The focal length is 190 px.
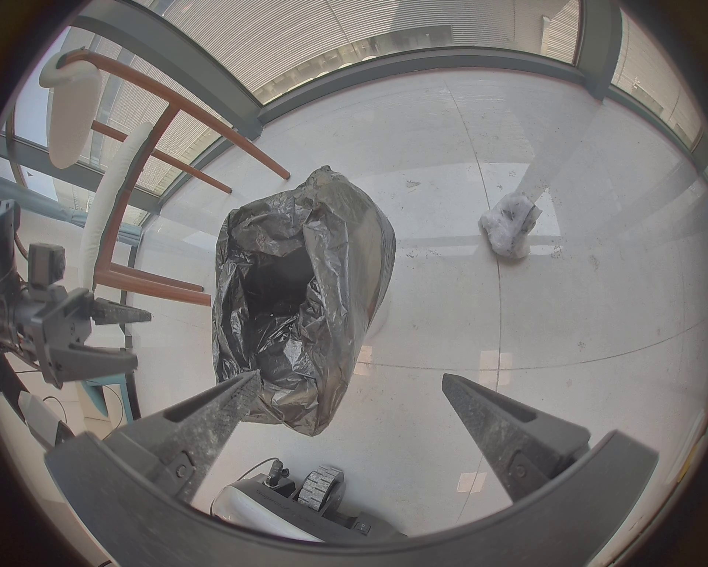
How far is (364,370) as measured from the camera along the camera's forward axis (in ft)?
1.23

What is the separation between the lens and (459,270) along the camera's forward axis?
0.33 m

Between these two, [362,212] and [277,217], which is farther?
[277,217]

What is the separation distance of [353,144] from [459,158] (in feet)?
0.92

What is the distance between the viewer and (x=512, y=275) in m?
0.29

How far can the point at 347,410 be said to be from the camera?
373 millimetres

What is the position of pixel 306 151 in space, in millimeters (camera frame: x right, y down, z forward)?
(-144, -419, 518)

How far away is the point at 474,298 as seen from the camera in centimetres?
31.4

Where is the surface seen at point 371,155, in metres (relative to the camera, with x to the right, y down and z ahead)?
(0.047, -0.330, 0.431)

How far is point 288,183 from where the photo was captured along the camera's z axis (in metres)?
0.53

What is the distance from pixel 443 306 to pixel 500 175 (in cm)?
31.1

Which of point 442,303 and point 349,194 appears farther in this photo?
point 442,303

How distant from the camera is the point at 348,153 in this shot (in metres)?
0.46

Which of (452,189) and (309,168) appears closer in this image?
(452,189)

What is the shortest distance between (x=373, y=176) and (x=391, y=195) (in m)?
0.07

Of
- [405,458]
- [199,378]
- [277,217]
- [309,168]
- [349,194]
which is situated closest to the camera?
[349,194]

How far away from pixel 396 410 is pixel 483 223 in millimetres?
401

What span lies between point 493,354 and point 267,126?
108.7 centimetres

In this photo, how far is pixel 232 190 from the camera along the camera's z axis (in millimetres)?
648

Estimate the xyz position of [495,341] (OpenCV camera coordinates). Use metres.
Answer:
(0.260, 0.103, 0.289)

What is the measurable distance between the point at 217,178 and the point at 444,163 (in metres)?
0.98

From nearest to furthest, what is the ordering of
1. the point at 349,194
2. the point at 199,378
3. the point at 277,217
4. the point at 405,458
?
the point at 349,194 < the point at 277,217 < the point at 405,458 < the point at 199,378

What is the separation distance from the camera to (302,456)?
0.40m
